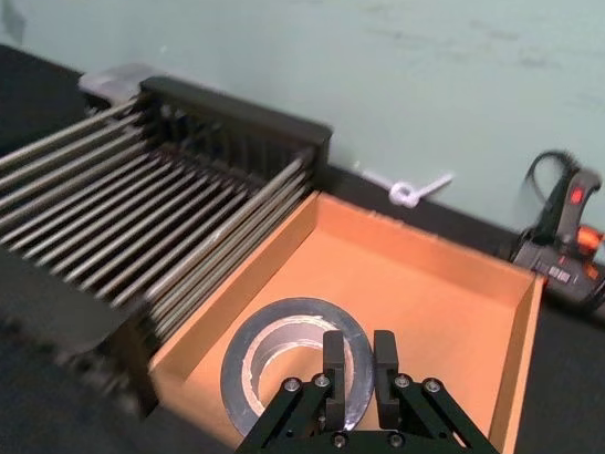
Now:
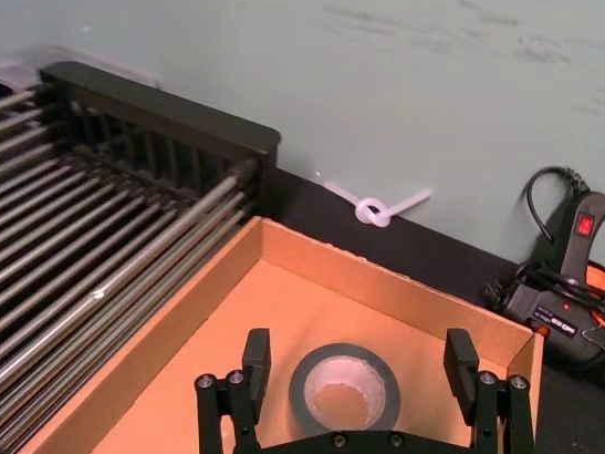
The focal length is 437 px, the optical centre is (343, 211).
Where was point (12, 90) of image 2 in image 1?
[109, 102]
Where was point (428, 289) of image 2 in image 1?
[450, 246]
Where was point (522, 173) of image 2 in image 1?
[527, 157]
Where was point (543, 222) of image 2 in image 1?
[545, 196]
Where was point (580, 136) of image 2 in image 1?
[571, 125]
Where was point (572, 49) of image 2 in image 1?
[561, 56]
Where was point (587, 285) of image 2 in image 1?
[579, 243]
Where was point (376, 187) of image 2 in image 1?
[406, 173]
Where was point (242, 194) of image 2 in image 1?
[303, 176]
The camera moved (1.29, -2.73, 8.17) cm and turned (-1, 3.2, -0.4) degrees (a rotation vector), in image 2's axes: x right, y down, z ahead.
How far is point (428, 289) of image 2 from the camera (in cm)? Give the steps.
Same point in image 1: (450, 246)
Lens distortion: small
Without the rotation = (450, 246) rotated by (1, -3.2, 0.4) degrees = (424, 239)
Parallax in y = 239 - 289 = -50 px
Pixels from centre = 239 - 211 = 28 px
Depth = (focal length * move down - pixels from centre * move ahead) / parallax = (437 * (-2.73) - 28 * 8.17) / (-50) = (-1193.01 - 228.76) / (-50) = -1421.77 / (-50) = 28.4 cm
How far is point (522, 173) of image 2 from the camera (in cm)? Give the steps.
Same point in image 1: (527, 157)
Lens distortion: small
Without the rotation = (527, 157) rotated by (1, -3.2, 0.4) degrees = (500, 152)
Parallax in x = 500 - 522 = -22 px
Pixels from centre = 500 - 343 = 157 px
Depth = (focal length * move right - pixels from centre * move ahead) / parallax = (437 * 1.29 - 157 * 8.17) / (-22) = (563.73 - 1282.69) / (-22) = -718.96 / (-22) = 32.7 cm
